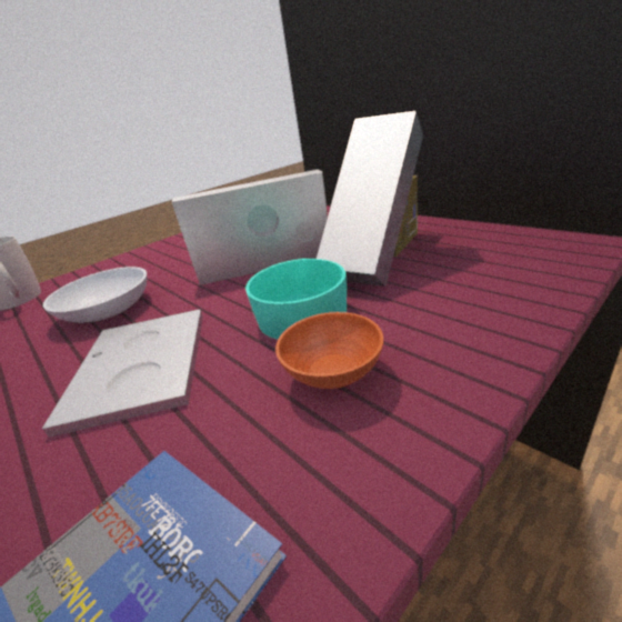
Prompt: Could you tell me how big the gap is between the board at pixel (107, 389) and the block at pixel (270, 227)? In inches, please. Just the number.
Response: 4

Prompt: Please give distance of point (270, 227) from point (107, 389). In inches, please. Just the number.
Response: 13

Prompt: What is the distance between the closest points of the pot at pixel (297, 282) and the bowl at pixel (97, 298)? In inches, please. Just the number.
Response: 7

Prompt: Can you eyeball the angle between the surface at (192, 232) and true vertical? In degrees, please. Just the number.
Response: 0

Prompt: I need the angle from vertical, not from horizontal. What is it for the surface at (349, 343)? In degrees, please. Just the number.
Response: 45

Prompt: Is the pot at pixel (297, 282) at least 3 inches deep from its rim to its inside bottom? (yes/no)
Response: no

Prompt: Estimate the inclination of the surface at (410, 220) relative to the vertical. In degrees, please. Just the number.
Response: 0

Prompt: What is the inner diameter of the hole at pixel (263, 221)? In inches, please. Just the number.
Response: 2

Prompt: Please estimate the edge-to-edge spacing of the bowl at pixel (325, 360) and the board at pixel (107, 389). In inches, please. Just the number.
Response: 4

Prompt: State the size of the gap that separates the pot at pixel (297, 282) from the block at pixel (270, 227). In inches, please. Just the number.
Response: 4

